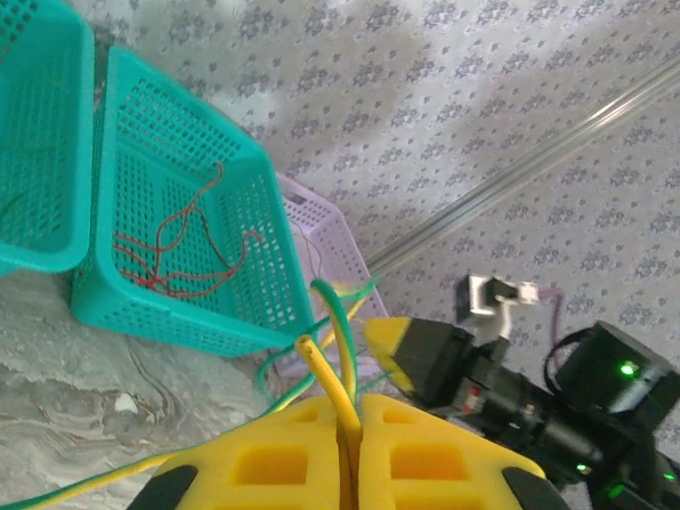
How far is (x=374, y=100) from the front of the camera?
28.43 inches

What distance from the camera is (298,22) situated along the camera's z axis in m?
0.586

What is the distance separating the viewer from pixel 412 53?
2.196ft

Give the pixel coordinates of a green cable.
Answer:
[339, 321]

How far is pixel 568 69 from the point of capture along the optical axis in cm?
78.3

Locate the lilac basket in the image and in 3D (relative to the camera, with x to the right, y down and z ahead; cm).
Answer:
(314, 224), at (-5.1, -6.1, 89.1)

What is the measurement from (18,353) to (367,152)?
0.608 meters

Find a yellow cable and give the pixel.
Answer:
[325, 372]

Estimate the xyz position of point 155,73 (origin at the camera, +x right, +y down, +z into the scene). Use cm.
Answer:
(-22.7, -22.3, 54.7)

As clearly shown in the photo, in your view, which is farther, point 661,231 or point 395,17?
point 661,231

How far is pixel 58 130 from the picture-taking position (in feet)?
1.296

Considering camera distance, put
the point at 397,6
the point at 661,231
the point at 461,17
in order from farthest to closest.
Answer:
1. the point at 661,231
2. the point at 461,17
3. the point at 397,6

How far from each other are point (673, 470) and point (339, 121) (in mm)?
608

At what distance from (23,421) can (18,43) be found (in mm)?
389

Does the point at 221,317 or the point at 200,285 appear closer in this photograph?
the point at 221,317

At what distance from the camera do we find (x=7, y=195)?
384mm

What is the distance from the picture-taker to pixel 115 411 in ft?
1.268

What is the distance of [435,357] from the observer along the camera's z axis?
0.346 metres

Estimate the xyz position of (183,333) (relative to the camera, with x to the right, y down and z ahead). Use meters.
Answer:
(-0.153, 0.077, 0.438)
